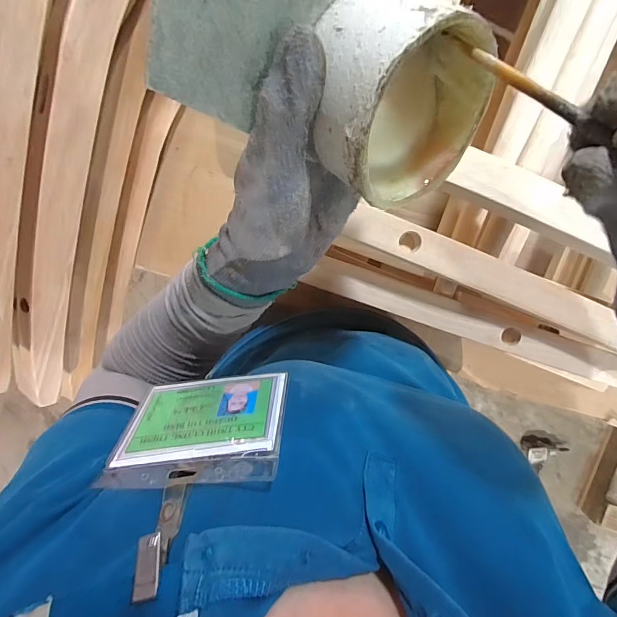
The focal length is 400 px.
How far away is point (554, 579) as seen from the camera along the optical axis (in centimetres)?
19.2

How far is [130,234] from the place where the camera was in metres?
0.620

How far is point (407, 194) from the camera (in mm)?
202

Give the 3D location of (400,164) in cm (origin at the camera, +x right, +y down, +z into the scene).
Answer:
(4.9, -7.6, 20.8)

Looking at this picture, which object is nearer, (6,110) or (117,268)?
(6,110)

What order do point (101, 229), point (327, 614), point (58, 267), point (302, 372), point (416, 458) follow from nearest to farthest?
point (327, 614), point (416, 458), point (302, 372), point (58, 267), point (101, 229)

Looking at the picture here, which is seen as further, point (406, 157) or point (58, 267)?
point (58, 267)

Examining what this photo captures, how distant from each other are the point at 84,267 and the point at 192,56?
18.65 inches

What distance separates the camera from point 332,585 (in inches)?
7.78

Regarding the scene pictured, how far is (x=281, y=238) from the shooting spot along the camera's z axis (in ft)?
0.661

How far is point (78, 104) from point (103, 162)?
0.088 meters

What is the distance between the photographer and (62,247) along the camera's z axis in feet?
1.535

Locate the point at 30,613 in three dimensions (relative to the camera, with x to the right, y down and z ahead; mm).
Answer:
(-104, 114, 149)

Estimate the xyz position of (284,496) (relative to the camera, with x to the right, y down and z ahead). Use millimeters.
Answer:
(-13, 101, 212)

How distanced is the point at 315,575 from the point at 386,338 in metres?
0.237

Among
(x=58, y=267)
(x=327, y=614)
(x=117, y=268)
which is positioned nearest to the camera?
(x=327, y=614)

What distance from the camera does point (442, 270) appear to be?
338 mm

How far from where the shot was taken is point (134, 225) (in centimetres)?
61.7

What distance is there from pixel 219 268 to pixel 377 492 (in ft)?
0.510

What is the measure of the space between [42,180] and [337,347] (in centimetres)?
35.4

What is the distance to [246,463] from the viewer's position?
0.680ft

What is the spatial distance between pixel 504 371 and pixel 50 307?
62.9 centimetres
